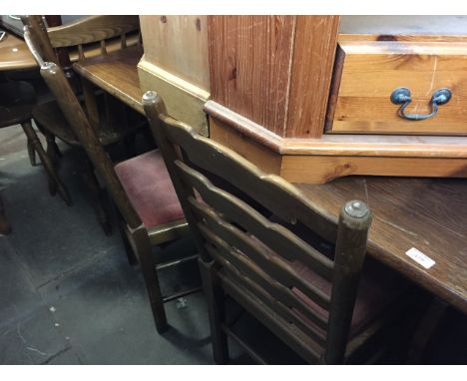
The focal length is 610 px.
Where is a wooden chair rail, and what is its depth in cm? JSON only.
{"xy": [253, 180], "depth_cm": 103.0}
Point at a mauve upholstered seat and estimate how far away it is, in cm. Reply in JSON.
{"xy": [367, 292], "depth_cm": 140.3}
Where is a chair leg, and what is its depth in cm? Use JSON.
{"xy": [215, 310], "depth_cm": 158.8}
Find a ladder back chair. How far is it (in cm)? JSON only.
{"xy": [272, 249], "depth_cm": 110.0}
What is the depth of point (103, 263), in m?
2.16
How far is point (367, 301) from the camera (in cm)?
138.9
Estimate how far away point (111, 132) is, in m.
2.14
